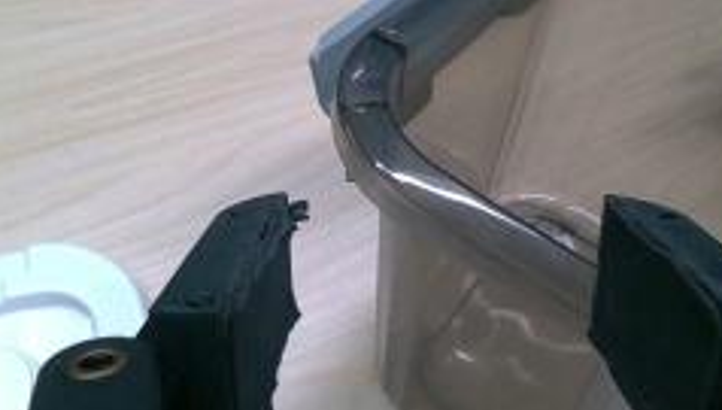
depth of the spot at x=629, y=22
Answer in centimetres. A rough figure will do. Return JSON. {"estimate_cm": 23}
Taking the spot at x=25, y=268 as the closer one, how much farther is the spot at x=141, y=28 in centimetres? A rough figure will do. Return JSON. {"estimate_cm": 11}
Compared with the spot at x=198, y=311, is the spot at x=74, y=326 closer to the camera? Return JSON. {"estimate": false}
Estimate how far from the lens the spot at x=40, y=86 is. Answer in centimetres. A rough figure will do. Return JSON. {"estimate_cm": 31}
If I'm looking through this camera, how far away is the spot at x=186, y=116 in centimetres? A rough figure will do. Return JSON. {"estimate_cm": 31}
